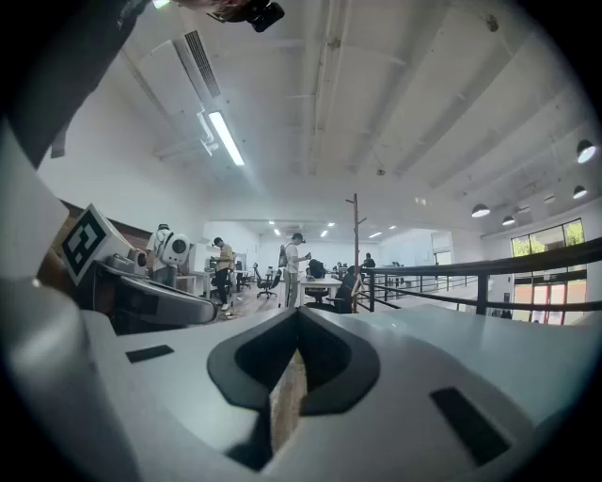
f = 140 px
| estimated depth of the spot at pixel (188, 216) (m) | 2.89 |
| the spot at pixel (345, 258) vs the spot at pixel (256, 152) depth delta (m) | 2.34 |
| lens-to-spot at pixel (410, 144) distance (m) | 2.53 |
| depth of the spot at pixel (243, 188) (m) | 3.66 |
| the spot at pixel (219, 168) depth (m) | 3.13 |
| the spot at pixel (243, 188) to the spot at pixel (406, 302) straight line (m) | 5.20 |
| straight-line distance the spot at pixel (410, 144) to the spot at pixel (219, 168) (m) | 4.77 |
